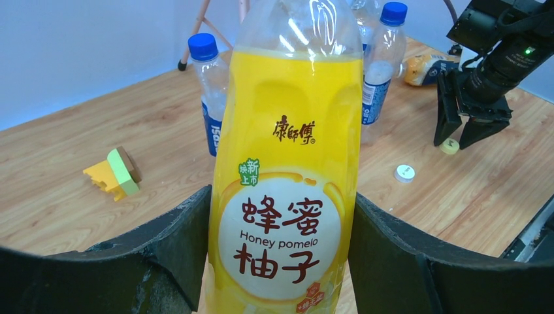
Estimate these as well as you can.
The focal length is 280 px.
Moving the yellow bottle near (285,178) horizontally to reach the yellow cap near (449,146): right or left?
right
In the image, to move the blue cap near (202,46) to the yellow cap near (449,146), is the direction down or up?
down
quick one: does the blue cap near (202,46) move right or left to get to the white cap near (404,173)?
right
